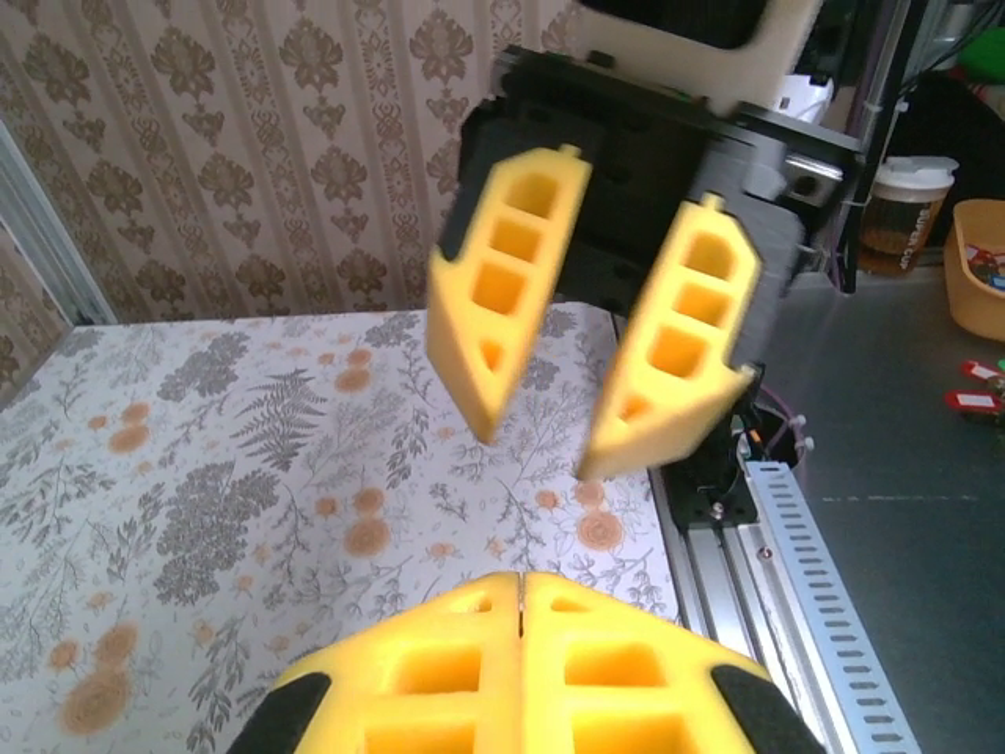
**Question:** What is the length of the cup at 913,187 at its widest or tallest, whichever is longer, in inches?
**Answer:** Around 5.6 in, longest side.

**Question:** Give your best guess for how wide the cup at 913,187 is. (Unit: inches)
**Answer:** I'd estimate 3.2 in.

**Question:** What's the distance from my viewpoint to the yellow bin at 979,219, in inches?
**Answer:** The depth is 31.2 in.

